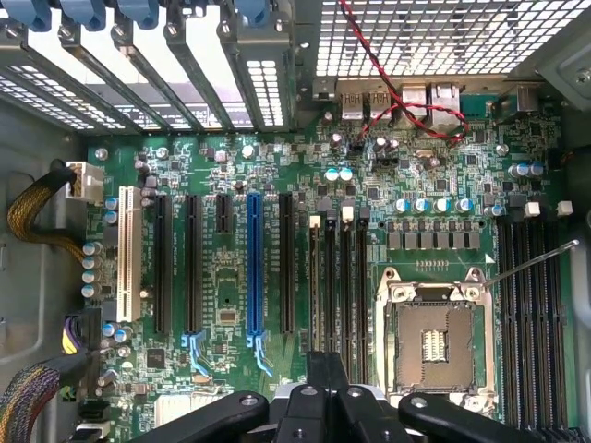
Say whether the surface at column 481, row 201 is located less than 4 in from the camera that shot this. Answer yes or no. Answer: no
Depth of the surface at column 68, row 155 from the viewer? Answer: 9.4 in
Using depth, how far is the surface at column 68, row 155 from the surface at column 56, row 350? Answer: 4.9 in
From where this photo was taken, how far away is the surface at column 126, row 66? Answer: 6.2 in
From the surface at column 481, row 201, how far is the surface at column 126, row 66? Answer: 8.7 in
